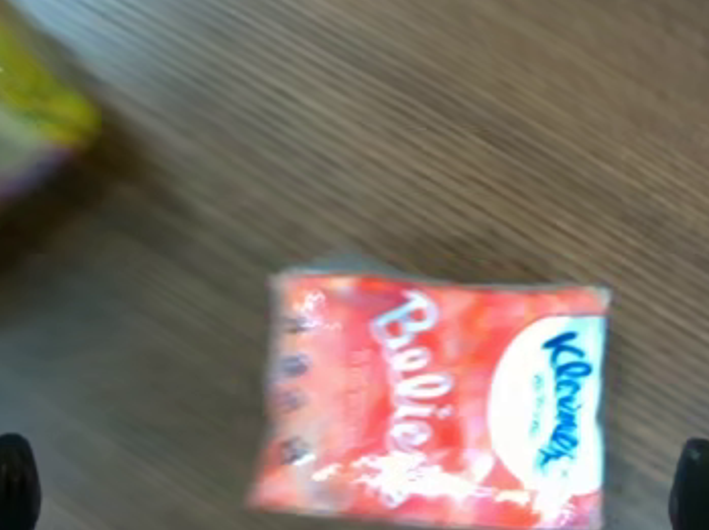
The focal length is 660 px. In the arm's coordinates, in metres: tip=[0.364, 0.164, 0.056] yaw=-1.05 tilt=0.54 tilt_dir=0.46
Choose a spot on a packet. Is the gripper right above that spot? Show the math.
Packet: pixel (435, 374)
Where the gripper would land: (348, 422)
Offset right in the image ≈ 0.018 m
Offset up in the image ≈ 0.009 m
Image right, in the arm's axes = (cos(yaw), sin(yaw)) = (cos(-1.05), sin(-1.05)) = (0.498, -0.867)
Image up, in the arm's axes = (-sin(yaw), cos(yaw)) = (0.867, 0.498)
Move = offset right × image right + offset up × image up = 0.018 × (0.498, -0.867) + 0.009 × (0.867, 0.498) = (0.017, -0.011) m
Goal = tip + move = (0.364, 0.164) + (0.017, -0.011) = (0.381, 0.153) m
Distance to move = √(0.017² + (-0.011)²) = 0.02025 m
Lined up (within 0.02 m)? 0.02025 ≥ 0.02, so no
